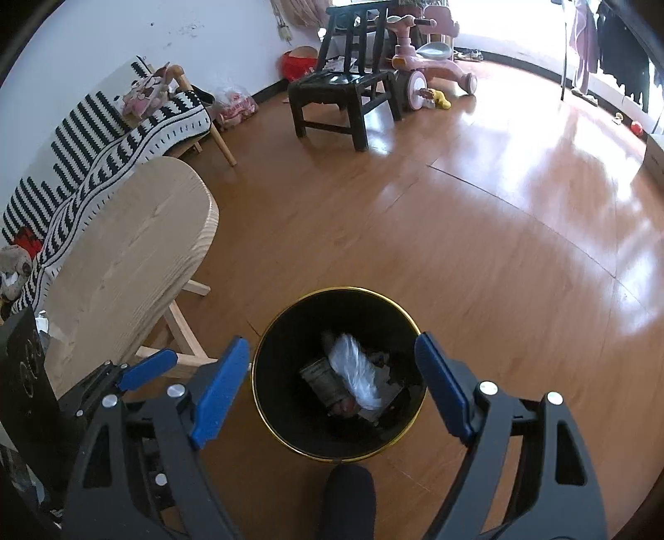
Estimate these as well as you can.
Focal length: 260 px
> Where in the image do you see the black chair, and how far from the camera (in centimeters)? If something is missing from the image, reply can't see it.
(345, 92), 78.1 centimeters
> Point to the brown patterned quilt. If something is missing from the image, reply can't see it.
can't see it
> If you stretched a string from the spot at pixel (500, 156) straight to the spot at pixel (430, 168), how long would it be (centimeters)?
~33.2 centimeters.
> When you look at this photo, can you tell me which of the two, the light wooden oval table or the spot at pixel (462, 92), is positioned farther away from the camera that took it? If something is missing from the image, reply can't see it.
The spot at pixel (462, 92).
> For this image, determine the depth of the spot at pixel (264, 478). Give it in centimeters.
~44.6 centimeters.
